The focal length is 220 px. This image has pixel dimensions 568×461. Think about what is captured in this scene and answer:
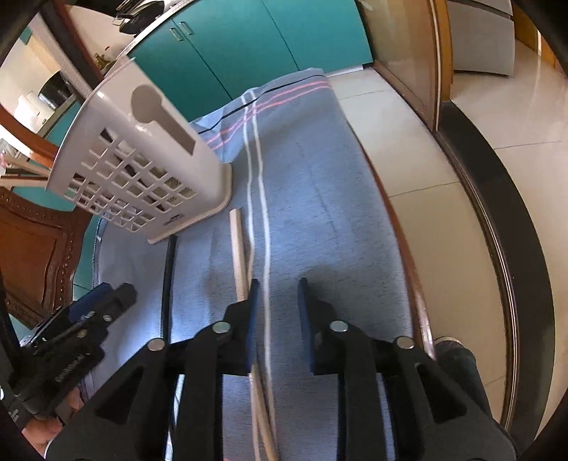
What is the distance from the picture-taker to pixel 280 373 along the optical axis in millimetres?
111

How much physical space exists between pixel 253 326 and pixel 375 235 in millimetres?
80

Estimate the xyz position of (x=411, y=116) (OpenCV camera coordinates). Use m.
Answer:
(0.529, -0.462, 0.677)

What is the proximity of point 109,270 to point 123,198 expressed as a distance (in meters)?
0.16

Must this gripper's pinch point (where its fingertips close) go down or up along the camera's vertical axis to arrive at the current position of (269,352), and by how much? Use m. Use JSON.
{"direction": "down", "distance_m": 0.039}

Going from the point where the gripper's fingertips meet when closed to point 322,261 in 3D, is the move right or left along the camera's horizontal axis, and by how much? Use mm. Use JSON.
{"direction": "right", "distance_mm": 23}

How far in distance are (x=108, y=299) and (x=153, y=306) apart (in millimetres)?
76

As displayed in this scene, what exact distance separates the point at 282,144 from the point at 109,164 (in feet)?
0.48

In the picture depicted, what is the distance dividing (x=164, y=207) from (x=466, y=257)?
2.191ft

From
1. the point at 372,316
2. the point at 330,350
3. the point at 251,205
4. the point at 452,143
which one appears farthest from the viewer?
the point at 452,143

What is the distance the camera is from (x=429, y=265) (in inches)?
18.79

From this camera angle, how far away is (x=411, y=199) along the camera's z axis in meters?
0.57

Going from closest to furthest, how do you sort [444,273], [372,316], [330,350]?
[330,350]
[372,316]
[444,273]

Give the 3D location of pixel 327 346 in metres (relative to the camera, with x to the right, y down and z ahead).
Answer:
(0.018, 0.044, 0.073)

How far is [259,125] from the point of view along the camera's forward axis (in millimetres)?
206

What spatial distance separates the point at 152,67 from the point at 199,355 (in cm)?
138.0

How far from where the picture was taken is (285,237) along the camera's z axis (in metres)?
0.15

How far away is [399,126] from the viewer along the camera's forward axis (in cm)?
68.3

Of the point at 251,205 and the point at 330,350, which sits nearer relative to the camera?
the point at 330,350

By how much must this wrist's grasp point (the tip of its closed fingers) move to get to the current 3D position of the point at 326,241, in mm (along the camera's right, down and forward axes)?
(26, -30, 1)

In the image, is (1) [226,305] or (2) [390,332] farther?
(1) [226,305]

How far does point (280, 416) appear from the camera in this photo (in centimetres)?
9.7

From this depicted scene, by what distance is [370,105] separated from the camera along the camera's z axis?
786 millimetres

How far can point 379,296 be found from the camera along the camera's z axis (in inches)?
3.98

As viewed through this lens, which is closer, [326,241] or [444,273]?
[326,241]

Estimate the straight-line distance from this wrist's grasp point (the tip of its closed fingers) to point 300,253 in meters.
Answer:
0.03

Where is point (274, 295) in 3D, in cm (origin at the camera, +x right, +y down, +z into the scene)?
(-0.4, 4.2, 13.6)
